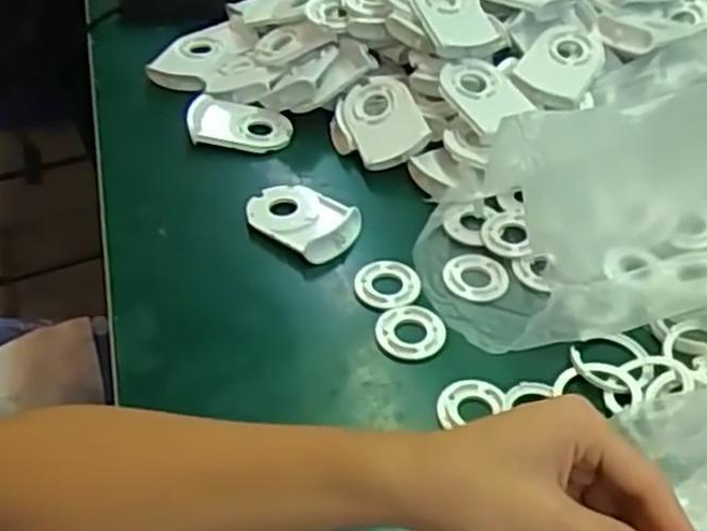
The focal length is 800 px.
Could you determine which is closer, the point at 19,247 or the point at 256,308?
the point at 256,308

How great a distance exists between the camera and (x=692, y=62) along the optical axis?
0.638m

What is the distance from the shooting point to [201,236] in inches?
22.99

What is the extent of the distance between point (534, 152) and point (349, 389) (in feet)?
0.601

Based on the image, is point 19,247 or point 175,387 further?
point 19,247

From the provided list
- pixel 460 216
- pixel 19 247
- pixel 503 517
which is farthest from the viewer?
pixel 19 247

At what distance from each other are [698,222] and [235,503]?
15.23 inches

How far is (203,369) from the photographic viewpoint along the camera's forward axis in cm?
49.4

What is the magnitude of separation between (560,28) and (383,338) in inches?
12.92

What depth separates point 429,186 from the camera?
62.4 cm

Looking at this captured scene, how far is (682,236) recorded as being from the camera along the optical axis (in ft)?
1.826

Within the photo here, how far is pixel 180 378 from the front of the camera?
49.0cm

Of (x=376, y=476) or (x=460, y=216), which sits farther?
(x=460, y=216)

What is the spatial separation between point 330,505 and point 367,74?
1.375 ft

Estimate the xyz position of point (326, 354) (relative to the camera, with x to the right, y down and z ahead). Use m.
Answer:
(-0.017, 0.056, 0.502)

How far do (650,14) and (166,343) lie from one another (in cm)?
53.3

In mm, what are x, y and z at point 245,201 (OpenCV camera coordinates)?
(-83, -49, 612)

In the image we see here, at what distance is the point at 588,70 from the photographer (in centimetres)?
64.4

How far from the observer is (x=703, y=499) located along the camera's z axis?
16.08 inches

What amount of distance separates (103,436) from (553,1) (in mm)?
509

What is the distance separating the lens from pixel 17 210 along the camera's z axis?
1.852 metres

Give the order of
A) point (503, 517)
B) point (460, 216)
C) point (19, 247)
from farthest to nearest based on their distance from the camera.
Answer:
1. point (19, 247)
2. point (460, 216)
3. point (503, 517)

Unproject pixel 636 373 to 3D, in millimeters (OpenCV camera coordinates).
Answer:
(177, 68, 493)
